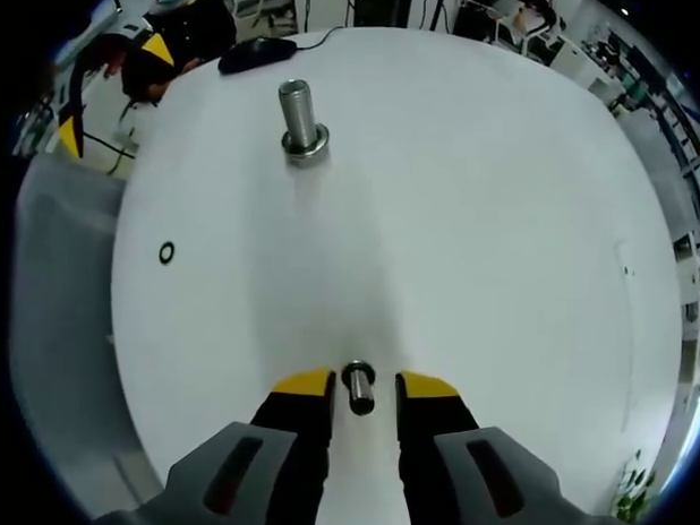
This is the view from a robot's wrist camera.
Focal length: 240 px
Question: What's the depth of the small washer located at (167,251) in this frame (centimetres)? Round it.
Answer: 16 centimetres

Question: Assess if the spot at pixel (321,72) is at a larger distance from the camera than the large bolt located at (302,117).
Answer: Yes

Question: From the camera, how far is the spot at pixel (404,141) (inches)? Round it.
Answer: 7 inches

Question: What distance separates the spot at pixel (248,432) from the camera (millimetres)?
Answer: 55 millimetres

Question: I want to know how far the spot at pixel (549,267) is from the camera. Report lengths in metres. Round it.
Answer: 0.15 metres

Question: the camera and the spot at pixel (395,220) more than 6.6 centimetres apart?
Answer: Yes

